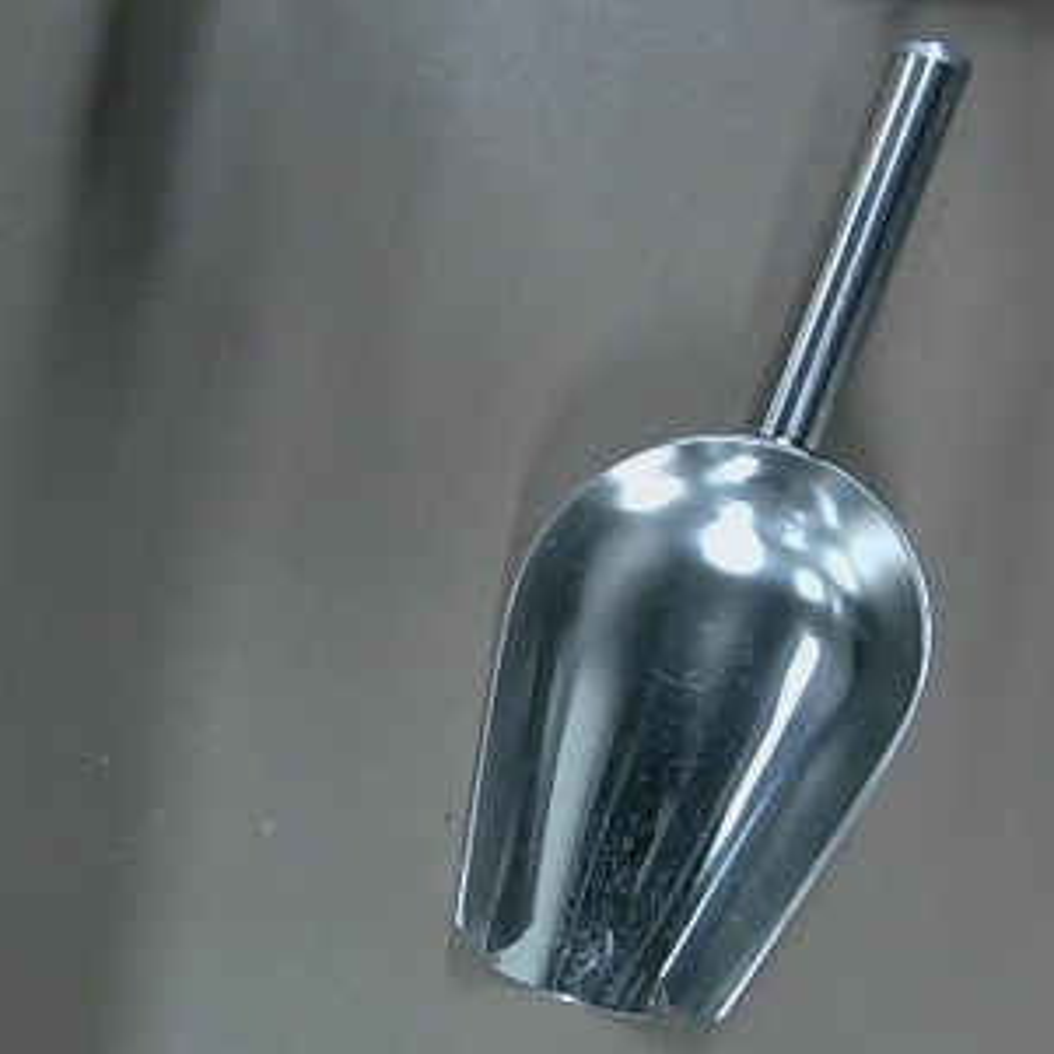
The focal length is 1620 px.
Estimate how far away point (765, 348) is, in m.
0.412
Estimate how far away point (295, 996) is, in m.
0.406
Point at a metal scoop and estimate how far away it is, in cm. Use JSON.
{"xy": [719, 625], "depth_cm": 38.2}
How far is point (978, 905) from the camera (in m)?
0.415
